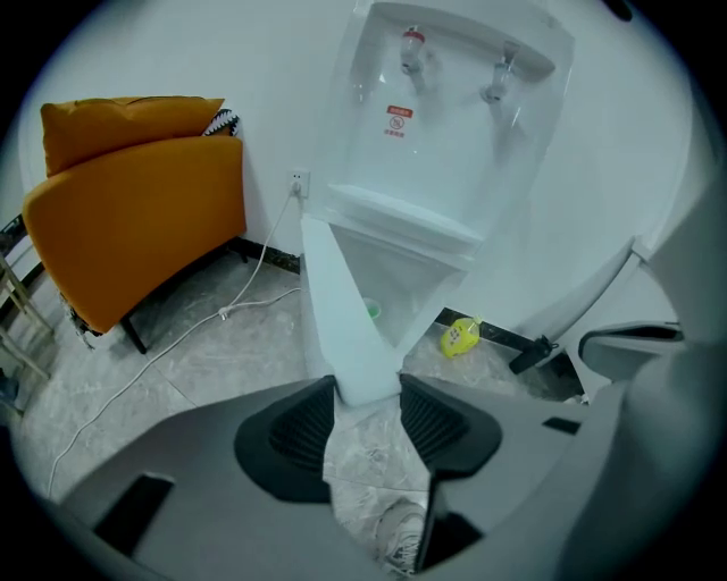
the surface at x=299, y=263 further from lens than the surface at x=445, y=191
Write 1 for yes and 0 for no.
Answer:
1
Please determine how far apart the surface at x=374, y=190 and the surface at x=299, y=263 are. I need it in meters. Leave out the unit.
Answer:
0.550
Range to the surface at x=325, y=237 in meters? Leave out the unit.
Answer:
0.175
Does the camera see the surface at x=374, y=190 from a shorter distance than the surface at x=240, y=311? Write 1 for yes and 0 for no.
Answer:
1
